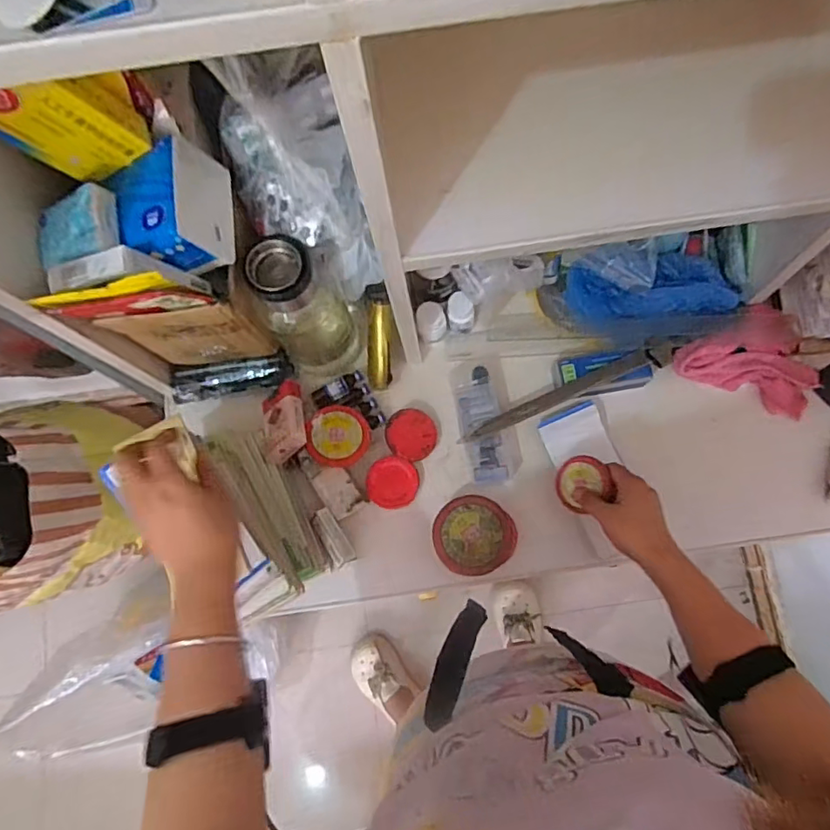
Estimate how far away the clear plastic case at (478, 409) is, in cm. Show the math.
Edges: (468, 368), (506, 483)
True size ≈ 14.7 cm
Size in pixels = √((506 - 468)² + (483 - 368)²) = 121 px
Focal length ≈ 550 px
Distance = focal length · true size / size in pixels = 550 · 14.7 / 121 = 66.8 cm
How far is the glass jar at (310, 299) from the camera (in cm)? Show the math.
Edges: (254, 245), (348, 372)
True size ≈ 17.7 cm
Size in pixels = √((348 - 254)² + (372 - 245)²) = 158 px
Distance = focal length · true size / size in pixels = 550 · 17.7 / 158 = 61.6 cm
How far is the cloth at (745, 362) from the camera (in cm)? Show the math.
Edges: (676, 351), (807, 405)
True size ≈ 17.5 cm
Size in pixels = √((807 - 676)² + (405 - 351)²) = 142 px
Distance = focal length · true size / size in pixels = 550 · 17.5 / 142 = 67.8 cm
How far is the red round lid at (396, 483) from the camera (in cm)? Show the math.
Edges: (393, 455), (393, 510)
True size ≈ 6.6 cm
Size in pixels = 510 - 455 = 55 px
Distance = focal length · true size / size in pixels = 550 · 6.6 / 55 = 66.0 cm
